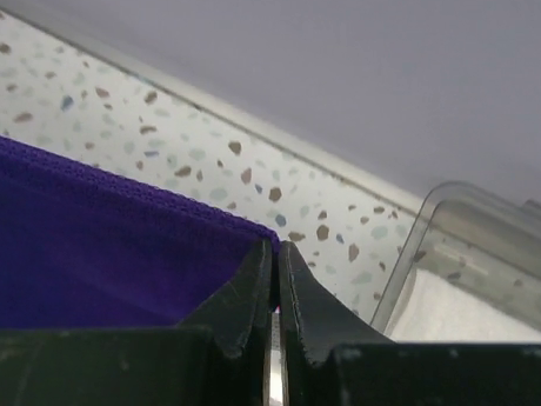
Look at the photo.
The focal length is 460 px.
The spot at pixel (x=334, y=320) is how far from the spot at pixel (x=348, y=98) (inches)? About 16.8in, straight-line.
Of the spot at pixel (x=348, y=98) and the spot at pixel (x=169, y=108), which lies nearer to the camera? I'd say the spot at pixel (x=348, y=98).
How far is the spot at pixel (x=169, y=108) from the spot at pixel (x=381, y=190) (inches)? About 11.1in apart.
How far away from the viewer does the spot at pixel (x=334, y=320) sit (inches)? I'd estimate 3.3in.
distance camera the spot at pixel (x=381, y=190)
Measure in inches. 21.9in or so.
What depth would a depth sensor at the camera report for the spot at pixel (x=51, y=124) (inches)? I'd estimate 22.2in.
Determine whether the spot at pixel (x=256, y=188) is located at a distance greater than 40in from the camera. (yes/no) no
